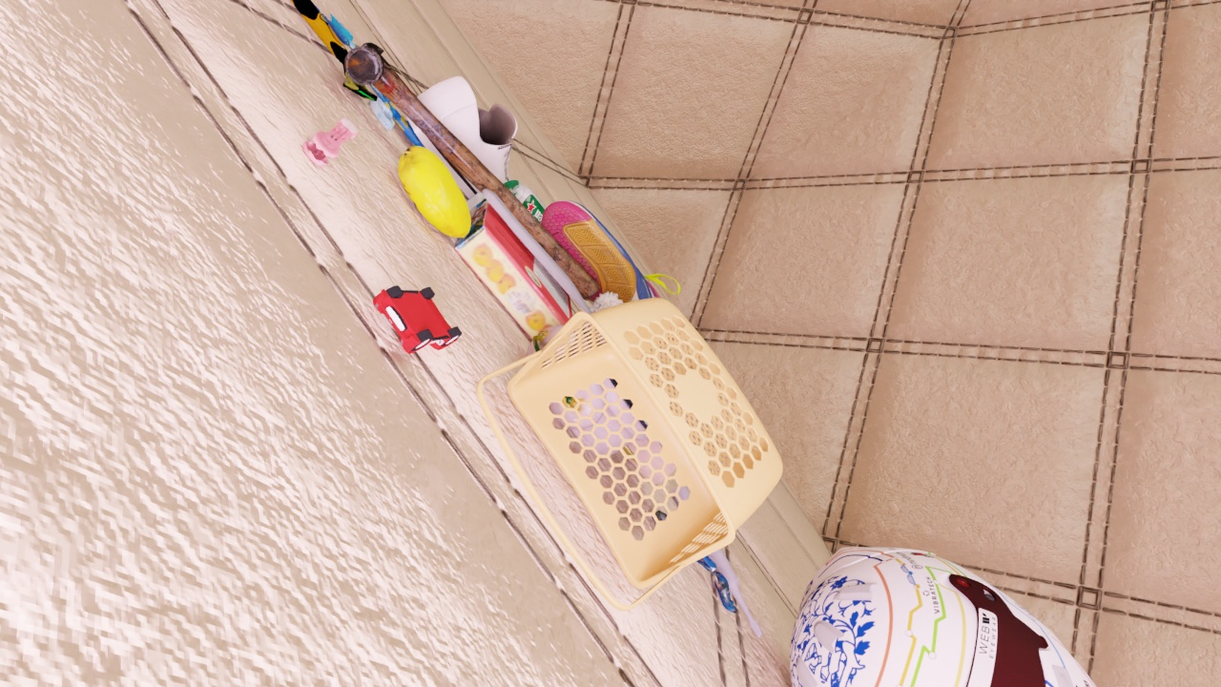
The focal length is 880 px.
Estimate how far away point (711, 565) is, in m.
0.85
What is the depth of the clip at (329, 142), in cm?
62.7
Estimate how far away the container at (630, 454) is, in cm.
61.9
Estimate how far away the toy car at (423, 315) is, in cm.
54.6
